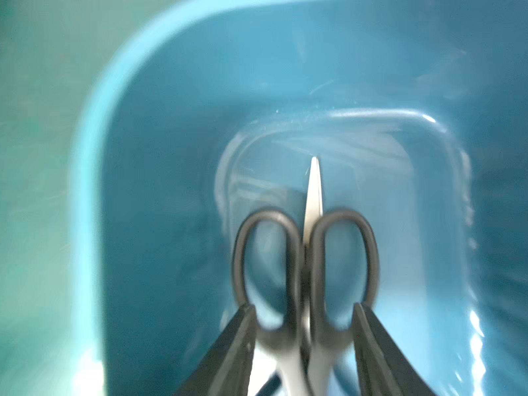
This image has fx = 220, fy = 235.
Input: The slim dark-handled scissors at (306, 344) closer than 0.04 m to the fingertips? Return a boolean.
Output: True
